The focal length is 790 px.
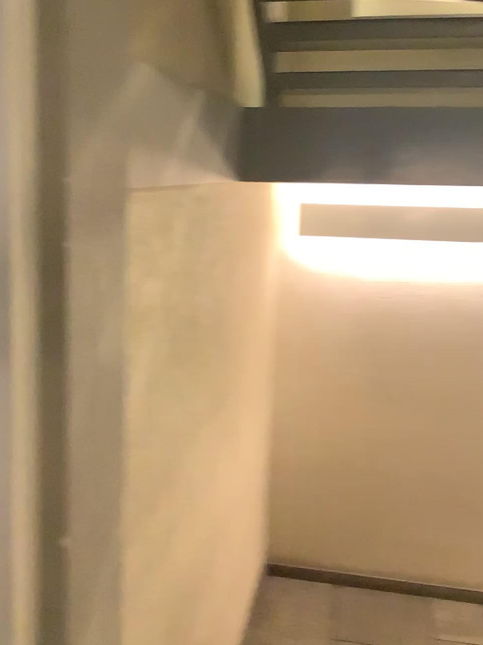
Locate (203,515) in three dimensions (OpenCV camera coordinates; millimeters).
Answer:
(-156, 781, 3276)

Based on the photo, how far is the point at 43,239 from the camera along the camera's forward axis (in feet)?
5.58

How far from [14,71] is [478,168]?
8.56 feet

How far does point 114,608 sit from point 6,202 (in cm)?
114

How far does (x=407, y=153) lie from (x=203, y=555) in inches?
79.6

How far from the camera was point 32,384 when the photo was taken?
173 cm

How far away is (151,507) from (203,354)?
78 cm

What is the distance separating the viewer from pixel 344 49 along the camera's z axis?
347 cm

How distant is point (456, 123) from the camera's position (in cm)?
366

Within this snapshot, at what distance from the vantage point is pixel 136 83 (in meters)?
2.05

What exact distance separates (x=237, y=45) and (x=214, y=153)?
613mm

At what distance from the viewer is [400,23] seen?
3274mm

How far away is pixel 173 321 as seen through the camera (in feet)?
9.14

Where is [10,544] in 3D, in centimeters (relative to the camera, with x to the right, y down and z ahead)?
(-51, 49, 176)

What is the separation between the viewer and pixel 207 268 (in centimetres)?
326

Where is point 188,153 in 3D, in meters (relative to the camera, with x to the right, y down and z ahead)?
(-0.18, -0.56, 2.62)

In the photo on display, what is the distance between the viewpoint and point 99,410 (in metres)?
1.96
